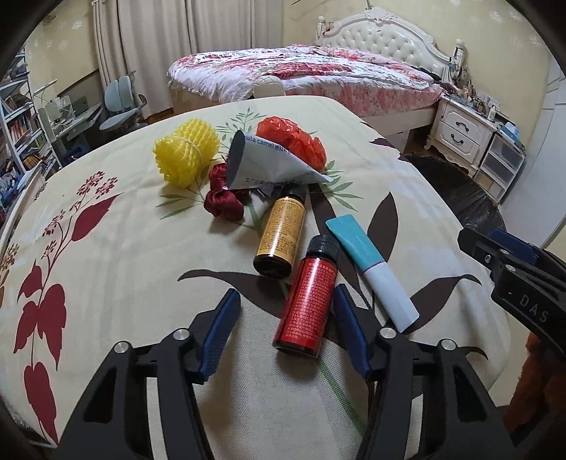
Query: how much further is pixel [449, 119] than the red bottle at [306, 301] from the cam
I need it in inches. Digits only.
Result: 42.4
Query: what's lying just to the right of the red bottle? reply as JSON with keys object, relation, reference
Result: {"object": "white and teal tube-like item", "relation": "right of", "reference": "red bottle"}
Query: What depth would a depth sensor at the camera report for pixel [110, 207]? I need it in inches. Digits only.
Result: 7.2
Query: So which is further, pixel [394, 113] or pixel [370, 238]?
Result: pixel [394, 113]
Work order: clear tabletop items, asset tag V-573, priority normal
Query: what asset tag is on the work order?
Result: V-573
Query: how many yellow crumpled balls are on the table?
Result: just one
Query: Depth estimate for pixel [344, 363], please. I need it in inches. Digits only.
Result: 4.1
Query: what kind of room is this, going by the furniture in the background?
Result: a bedroom
